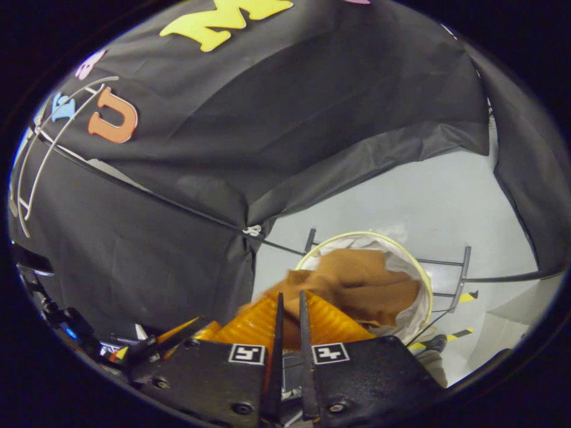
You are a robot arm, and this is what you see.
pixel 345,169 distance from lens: 37 inches
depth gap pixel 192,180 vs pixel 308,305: 25 inches
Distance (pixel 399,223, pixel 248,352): 35 inches
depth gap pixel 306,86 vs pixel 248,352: 18 inches
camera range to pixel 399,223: 30 inches
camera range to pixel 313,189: 39 inches
